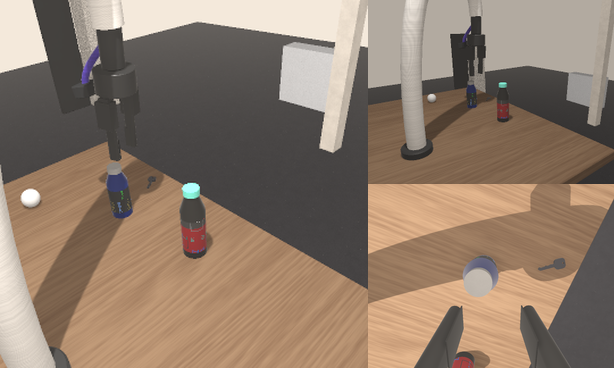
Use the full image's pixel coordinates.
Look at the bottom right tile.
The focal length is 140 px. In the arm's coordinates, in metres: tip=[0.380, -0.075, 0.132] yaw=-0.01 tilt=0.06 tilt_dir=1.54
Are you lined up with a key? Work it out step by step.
Key: at (555, 265)
Going straight down, the gripper lands at: (491, 278)
Offset right in the picture ≈ 0.120 m
Offset up in the picture ≈ 0.027 m
Picture right, in the arm's axes = (cos(yaw), sin(yaw)) = (cos(-0.01), sin(-0.01)) = (1.000, -0.010)
Picture up, in the arm's axes = (-sin(yaw), cos(yaw)) = (0.010, 1.000)
Move = offset right × picture right + offset up × picture up = 0.120 × (1.000, -0.010) + 0.027 × (0.010, 1.000) = (0.120, 0.026) m
New position = tip + move = (0.380, -0.075) + (0.120, 0.026) = (0.500, -0.049) m
Length of the move = √(0.120² + 0.026²) = 0.123 m
Lined up (within 0.02 m)? 0.123 ≥ 0.02, so no
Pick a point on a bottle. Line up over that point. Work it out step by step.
Bottle: at (480, 276)
Going straight down, the gripper lands at: (491, 278)
Offset right in the picture ≈ -0.011 m
Offset up in the picture ≈ 0.030 m
Picture right, in the arm's axes = (cos(yaw), sin(yaw)) = (cos(-0.01), sin(-0.01)) = (1.000, -0.010)
Picture up, in the arm's axes = (-sin(yaw), cos(yaw)) = (0.010, 1.000)
Move = offset right × picture right + offset up × picture up = -0.011 × (1.000, -0.010) + 0.030 × (0.010, 1.000) = (-0.011, 0.030) m
New position = tip + move = (0.380, -0.075) + (-0.011, 0.030) = (0.369, -0.045) m
Length of the move = √((-0.011)² + 0.030²) = 0.032 m
Lined up already (within 0.02 m)? 0.032 ≥ 0.02, so no
